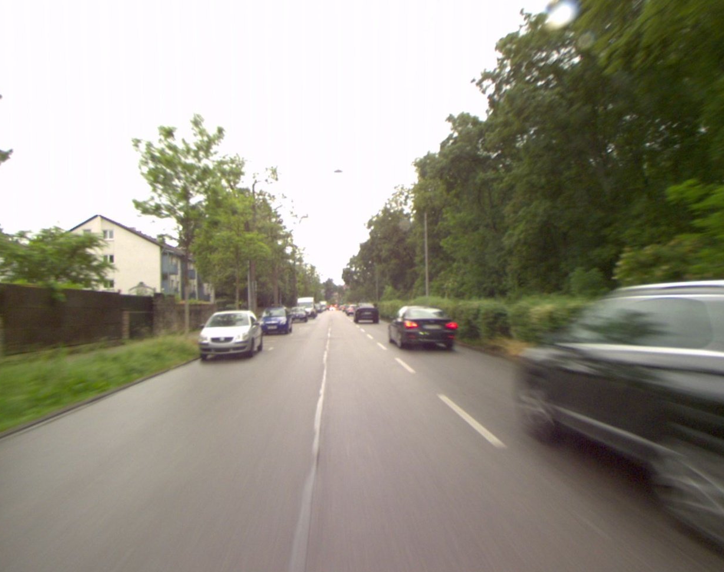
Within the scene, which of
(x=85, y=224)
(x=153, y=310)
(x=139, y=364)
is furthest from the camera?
(x=85, y=224)

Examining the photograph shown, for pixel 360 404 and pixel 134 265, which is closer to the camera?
pixel 360 404

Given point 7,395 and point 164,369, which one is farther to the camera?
point 164,369

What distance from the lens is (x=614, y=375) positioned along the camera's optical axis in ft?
14.1

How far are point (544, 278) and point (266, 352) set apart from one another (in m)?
20.4

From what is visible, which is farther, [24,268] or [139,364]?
[24,268]

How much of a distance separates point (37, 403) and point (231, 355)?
7.39 metres

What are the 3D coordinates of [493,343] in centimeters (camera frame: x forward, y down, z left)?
(1797, 193, -422)

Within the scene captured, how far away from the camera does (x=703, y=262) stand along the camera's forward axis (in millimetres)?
18575

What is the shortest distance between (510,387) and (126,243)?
57055mm

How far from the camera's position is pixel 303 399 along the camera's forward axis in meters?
9.29

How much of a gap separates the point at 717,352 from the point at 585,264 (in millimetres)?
26901

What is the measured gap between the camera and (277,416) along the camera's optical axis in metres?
7.98

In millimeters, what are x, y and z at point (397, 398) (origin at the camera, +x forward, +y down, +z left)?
(9314, 1965, -578)

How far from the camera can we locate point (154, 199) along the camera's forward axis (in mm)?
19129

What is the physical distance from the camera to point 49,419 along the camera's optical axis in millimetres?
7890

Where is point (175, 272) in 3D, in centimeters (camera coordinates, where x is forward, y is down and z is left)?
(5938, -154, 2136)

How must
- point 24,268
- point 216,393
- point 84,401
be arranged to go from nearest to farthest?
point 84,401, point 216,393, point 24,268

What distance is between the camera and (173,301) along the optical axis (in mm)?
27798

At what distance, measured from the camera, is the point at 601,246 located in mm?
31437

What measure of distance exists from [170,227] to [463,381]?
39.4 feet

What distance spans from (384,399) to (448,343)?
24.0 feet

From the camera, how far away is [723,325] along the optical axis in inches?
140
